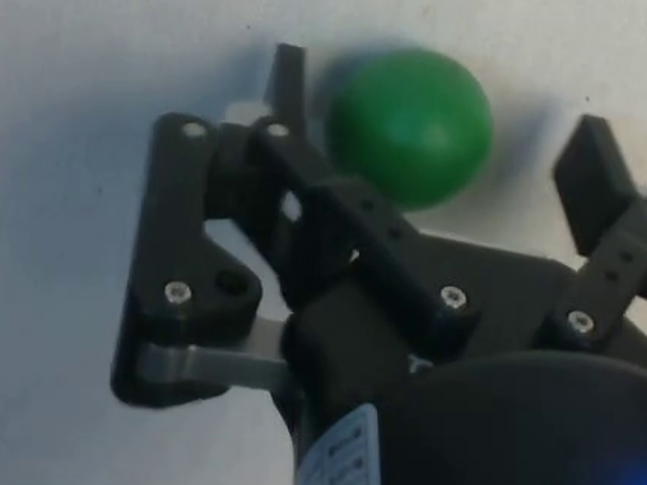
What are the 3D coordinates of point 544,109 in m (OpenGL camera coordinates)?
(0.064, 0.038, -0.267)

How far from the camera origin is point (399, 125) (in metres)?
0.23

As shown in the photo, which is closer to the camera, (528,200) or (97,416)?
(528,200)

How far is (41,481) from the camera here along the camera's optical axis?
35.6 centimetres

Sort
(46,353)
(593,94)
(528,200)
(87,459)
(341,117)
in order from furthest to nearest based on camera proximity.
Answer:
1. (87,459)
2. (46,353)
3. (528,200)
4. (593,94)
5. (341,117)

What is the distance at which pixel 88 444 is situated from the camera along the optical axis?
1.132ft

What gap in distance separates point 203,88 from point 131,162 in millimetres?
33

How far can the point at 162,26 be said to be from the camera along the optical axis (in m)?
0.25

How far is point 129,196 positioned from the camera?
279 millimetres

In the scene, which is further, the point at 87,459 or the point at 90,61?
the point at 87,459

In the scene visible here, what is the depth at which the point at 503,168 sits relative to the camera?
0.28 meters

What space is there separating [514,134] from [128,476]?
7.82 inches

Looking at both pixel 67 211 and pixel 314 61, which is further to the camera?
pixel 67 211

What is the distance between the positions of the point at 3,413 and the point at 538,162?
0.21m

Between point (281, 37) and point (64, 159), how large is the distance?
2.93 inches

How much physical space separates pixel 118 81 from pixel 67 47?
16mm

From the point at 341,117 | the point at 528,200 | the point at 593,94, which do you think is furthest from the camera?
the point at 528,200

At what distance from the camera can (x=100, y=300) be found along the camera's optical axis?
11.94 inches

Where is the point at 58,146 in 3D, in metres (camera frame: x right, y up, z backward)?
(-0.077, 0.028, -0.267)

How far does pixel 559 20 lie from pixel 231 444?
195mm

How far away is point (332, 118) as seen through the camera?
240 millimetres

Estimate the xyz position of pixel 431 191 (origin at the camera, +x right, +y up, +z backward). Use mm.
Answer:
(28, 13, -238)

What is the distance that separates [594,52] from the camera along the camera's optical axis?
0.841ft
